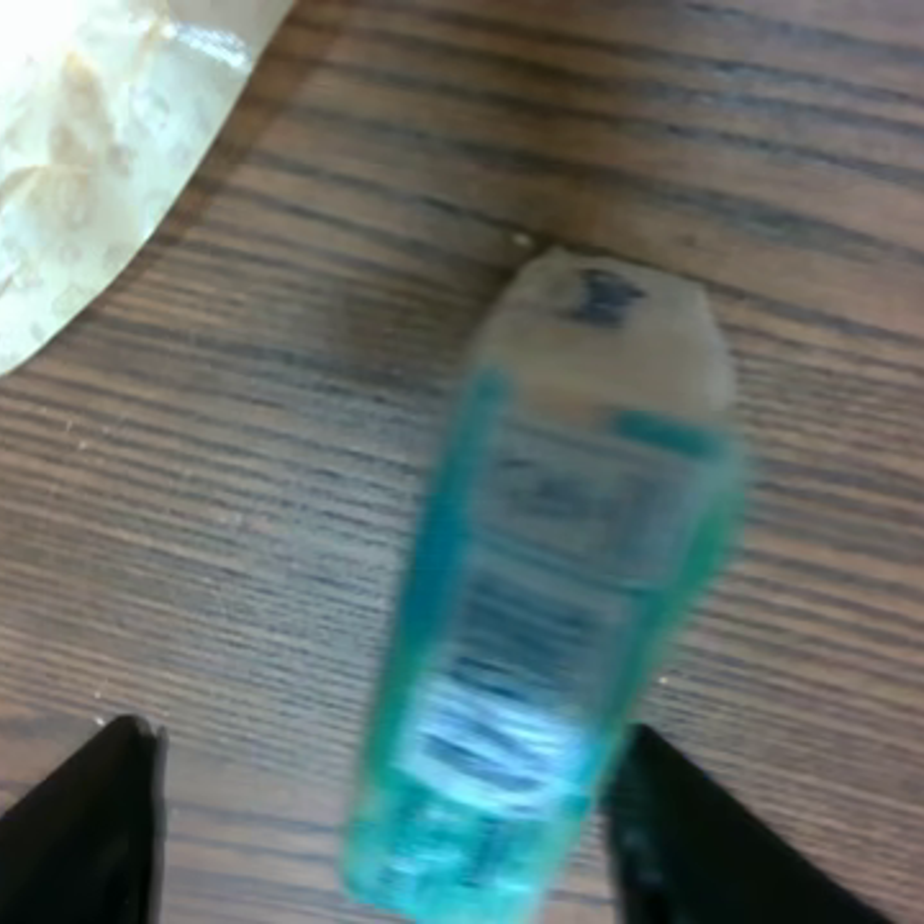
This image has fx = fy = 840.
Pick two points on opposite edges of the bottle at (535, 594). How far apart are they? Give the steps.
Real size ≈ 2.6 cm
Opposite edges: (412, 555), (671, 638)
Apparent size = √((671 − 412)² + (638 − 555)²) = 272 px
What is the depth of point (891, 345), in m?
0.112
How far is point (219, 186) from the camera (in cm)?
11.8
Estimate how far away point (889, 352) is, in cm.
11.2
